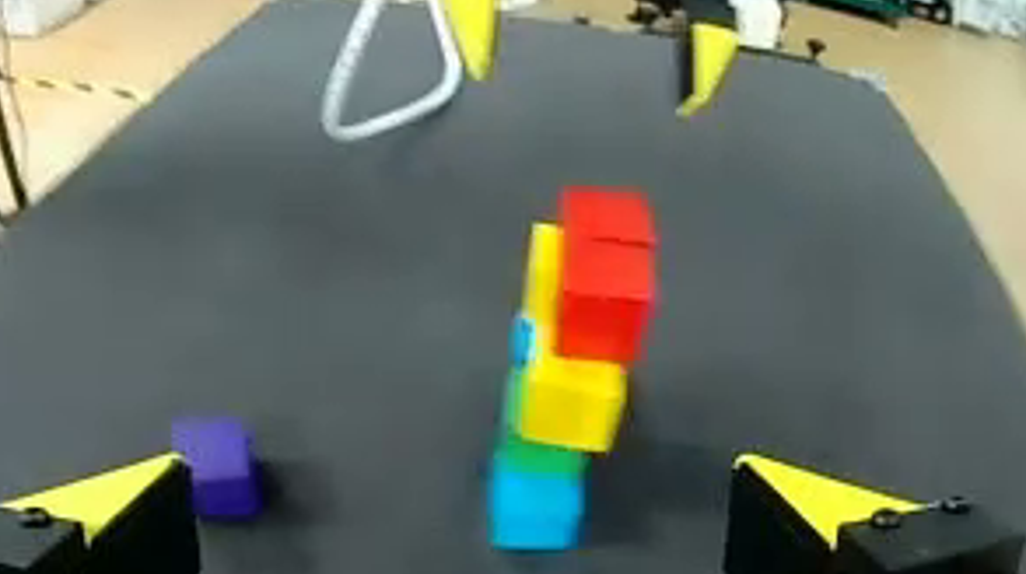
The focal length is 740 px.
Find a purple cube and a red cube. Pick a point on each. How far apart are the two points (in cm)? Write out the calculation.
Purple cube: at (211, 442), depth ≈ 27.1 cm
Red cube: at (611, 285), depth ≈ 23.6 cm
Difference across the image ≈ 16.5 cm
Depth difference = 27.1 - 23.6 = 3.5 cm
Straight-line distance = √(difference across the image² + depth difference²) = √(16.5² + 3.5²) = 16.9 cm
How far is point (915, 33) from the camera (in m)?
3.509
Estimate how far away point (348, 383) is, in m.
0.346
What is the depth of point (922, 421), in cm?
33.8
